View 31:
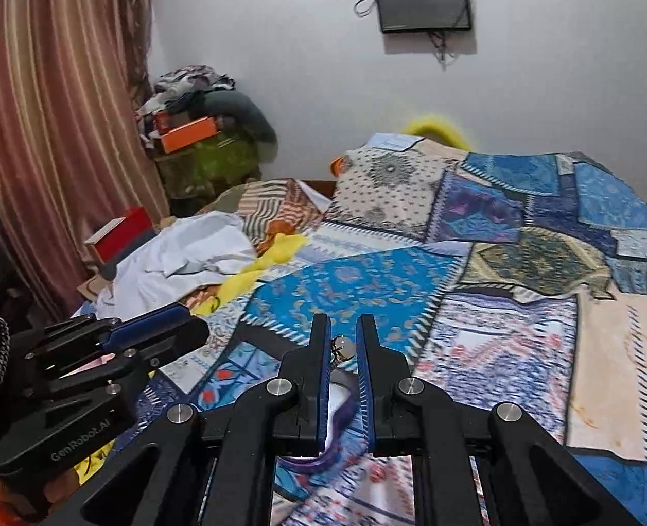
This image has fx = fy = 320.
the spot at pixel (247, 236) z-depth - 101.0 centimetres
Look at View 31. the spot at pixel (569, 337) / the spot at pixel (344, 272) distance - 29.5 centimetres
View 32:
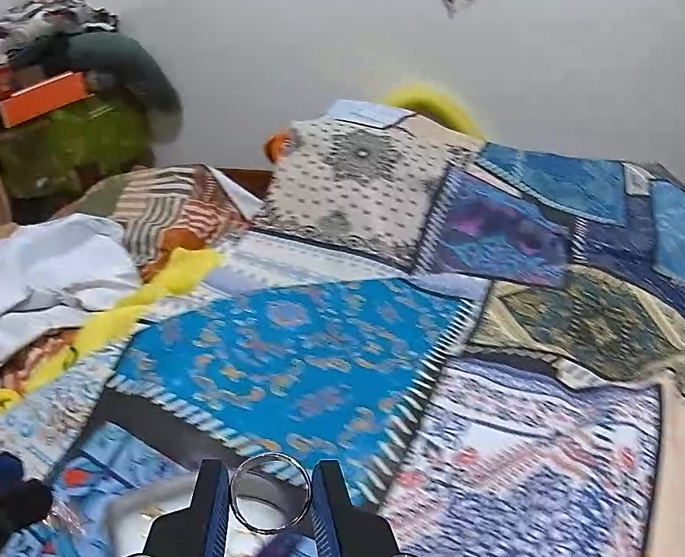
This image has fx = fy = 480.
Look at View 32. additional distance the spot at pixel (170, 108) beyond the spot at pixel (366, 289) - 118.8 centimetres
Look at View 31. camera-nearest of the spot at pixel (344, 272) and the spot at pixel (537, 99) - the spot at pixel (344, 272)
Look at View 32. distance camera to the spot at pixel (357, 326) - 39.9 centimetres
